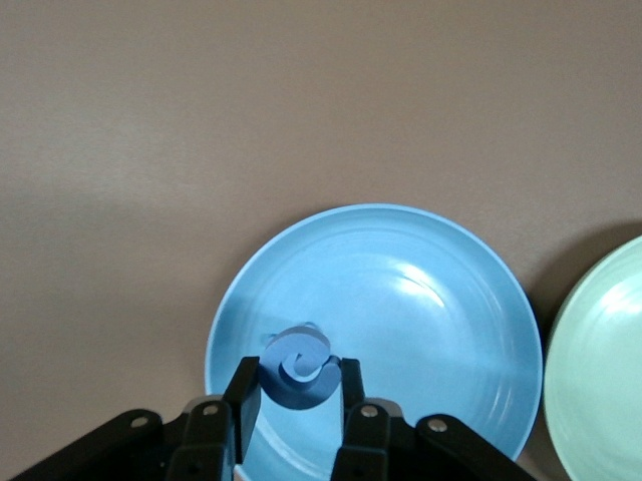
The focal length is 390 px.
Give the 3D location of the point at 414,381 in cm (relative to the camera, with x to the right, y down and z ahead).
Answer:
(5.8, 8.7, 24.7)

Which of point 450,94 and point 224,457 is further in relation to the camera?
point 450,94

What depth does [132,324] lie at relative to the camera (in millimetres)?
247

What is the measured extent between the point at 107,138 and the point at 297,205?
5.01 inches

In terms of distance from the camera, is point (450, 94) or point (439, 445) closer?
point (439, 445)

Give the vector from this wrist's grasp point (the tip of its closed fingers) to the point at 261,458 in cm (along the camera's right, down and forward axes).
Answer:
(-2.7, 6.6, 6.8)

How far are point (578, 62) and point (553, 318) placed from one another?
0.550ft

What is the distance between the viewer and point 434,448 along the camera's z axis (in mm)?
101

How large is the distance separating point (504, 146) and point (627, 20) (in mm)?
114

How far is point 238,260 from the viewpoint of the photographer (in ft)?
0.813

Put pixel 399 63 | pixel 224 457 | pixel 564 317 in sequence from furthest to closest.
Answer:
pixel 399 63 > pixel 564 317 > pixel 224 457

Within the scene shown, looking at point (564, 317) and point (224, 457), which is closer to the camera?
point (224, 457)

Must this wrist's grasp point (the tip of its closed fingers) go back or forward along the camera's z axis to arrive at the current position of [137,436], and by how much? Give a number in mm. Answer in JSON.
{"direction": "back", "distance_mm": 62}

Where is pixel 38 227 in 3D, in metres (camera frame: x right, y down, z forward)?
(-0.181, -0.011, 0.244)

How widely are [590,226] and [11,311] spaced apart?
0.377 m

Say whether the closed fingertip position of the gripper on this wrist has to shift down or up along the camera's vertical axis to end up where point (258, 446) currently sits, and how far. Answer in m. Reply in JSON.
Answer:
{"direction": "down", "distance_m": 0.060}

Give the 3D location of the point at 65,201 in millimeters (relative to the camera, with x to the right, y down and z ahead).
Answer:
(-164, -27, 244)

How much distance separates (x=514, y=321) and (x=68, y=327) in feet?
0.906

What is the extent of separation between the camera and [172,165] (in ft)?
0.806

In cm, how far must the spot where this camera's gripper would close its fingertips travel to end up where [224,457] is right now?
7.7

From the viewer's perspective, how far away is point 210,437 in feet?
0.331

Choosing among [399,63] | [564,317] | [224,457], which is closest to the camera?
[224,457]

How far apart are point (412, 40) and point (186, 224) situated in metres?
0.187

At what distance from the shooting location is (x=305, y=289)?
0.795 ft

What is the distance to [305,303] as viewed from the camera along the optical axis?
0.796 ft

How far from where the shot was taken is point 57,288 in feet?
0.804

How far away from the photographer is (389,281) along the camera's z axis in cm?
24.5
